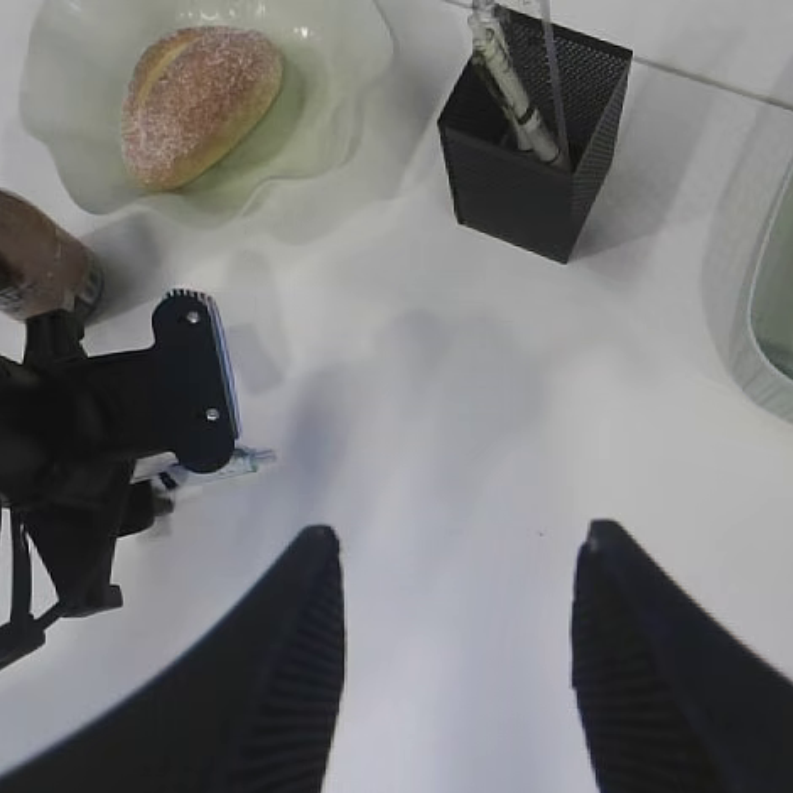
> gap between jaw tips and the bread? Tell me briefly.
16.4 in.
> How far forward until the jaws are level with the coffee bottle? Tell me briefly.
12.4 in ahead.
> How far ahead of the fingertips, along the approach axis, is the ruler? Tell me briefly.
13.8 in ahead.
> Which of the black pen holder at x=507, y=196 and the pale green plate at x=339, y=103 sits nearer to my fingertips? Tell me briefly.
Should be the black pen holder.
